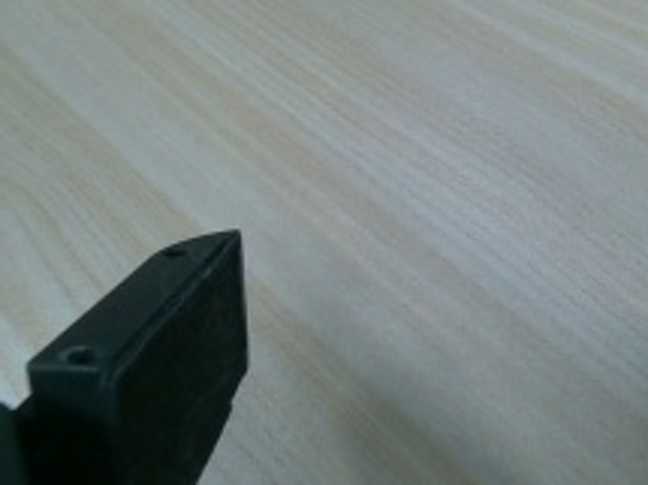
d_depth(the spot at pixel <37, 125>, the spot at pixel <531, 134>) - 0.035 m
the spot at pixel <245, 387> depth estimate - 0.128 m
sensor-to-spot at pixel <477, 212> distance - 0.131 m
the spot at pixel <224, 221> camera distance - 0.145 m
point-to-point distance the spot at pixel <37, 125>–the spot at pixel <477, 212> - 0.109 m
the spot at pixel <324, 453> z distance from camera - 0.119 m
